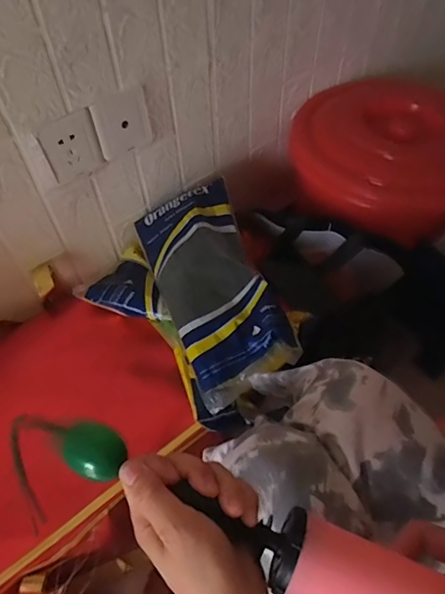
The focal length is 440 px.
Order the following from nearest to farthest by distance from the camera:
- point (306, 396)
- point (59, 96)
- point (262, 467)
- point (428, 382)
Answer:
point (262, 467) < point (306, 396) < point (59, 96) < point (428, 382)

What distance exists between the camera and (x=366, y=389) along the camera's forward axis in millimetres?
402

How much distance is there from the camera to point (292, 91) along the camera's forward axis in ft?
2.51

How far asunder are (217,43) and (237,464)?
1.798 feet

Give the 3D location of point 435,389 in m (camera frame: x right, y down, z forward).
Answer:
(0.422, 0.183, 0.867)

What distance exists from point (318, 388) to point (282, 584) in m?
0.18

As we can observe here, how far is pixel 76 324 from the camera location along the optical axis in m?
0.68

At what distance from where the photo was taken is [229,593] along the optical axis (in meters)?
0.25

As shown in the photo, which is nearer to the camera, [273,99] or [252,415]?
[252,415]

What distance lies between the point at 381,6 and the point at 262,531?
82.6cm

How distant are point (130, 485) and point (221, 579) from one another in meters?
0.08

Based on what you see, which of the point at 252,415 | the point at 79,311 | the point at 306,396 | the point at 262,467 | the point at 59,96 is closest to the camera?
the point at 262,467

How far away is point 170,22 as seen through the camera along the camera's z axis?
0.55 meters

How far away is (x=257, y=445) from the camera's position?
1.271 feet

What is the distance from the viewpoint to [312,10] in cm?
66.7

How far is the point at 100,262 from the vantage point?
2.405 ft

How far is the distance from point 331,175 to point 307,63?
216 mm

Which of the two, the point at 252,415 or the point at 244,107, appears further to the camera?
the point at 244,107

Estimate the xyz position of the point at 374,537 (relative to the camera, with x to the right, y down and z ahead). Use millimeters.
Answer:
(138, 218, 398)

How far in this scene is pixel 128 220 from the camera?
0.72m

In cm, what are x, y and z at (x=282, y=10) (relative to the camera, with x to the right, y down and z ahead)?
(8.7, -41.5, 63.5)

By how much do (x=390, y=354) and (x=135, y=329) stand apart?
498 millimetres

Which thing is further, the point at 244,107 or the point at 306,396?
the point at 244,107
